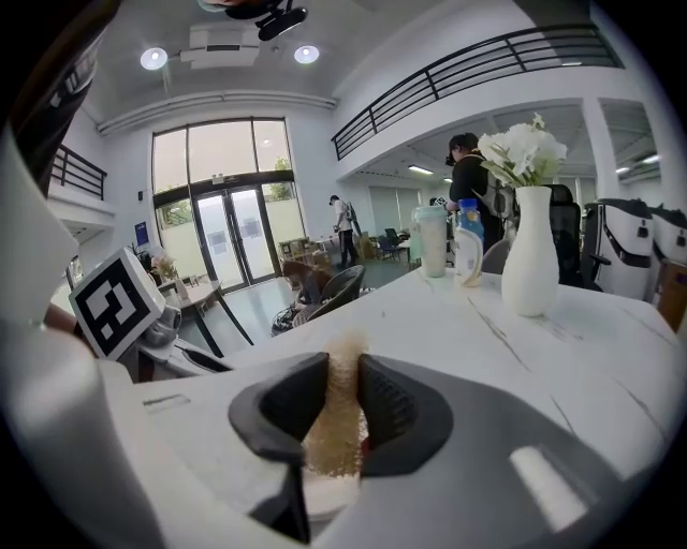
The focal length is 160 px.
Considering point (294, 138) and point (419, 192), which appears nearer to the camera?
point (294, 138)

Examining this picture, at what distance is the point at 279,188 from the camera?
11.945 feet

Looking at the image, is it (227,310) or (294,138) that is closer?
(227,310)

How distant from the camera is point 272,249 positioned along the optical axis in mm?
3741

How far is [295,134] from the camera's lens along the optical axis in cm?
328.3

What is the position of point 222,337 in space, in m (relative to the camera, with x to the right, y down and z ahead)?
(-1.686, 0.878, 1.813)

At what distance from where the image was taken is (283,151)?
346.1 centimetres

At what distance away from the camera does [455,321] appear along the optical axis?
22.9 centimetres

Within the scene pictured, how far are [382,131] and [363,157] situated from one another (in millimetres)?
738

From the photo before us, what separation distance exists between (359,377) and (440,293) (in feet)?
1.013

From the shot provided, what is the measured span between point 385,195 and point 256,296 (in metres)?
4.720

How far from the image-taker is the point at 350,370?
9.5cm

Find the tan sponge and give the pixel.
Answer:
(333,429)

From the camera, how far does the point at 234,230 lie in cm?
323.9

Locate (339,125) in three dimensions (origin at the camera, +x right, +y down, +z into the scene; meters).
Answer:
(-0.164, -4.034, 3.501)

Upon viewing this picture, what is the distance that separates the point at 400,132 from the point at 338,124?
2.251 m

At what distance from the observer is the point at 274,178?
136.45 inches

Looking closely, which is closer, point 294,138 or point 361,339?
point 361,339
